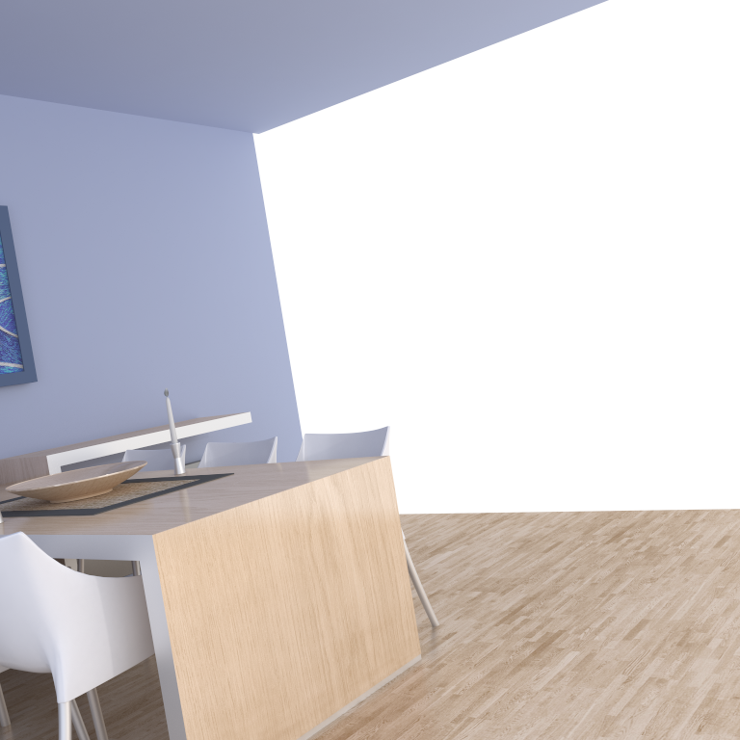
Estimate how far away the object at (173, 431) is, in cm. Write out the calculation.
Edge pixels: (167, 389), (182, 474)
Actual size ≈ 34.4 cm
Size in the image = √((182 − 167)² + (474 − 389)²) = 86 px
Focal length ≈ 850 px
Distance = focal length × actual size ÷ size in the image = 850 × 34.4 ÷ 86 = 340.0 cm
